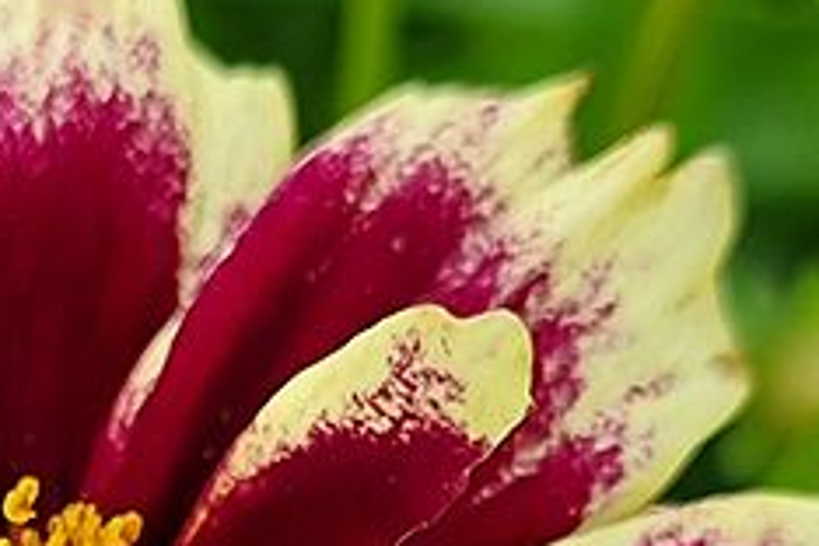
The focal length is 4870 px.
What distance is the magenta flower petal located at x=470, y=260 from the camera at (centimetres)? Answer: 14.3cm
